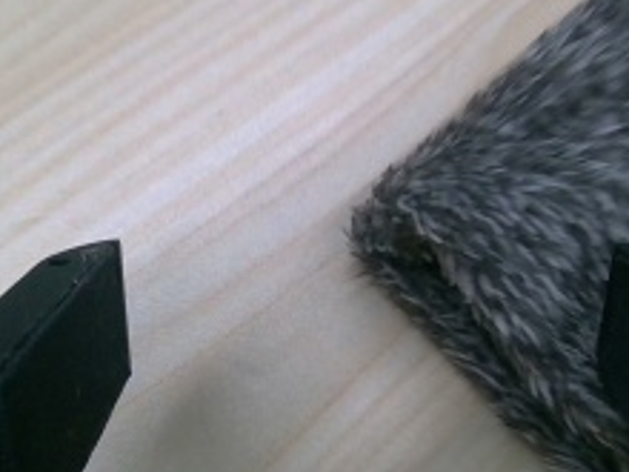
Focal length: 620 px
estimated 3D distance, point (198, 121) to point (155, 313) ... 46 mm
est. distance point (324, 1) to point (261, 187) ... 55 mm
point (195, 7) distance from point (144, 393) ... 95 mm
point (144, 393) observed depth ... 116 mm
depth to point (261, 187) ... 135 mm
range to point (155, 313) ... 122 mm
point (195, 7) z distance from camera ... 155 mm
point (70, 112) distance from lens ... 141 mm
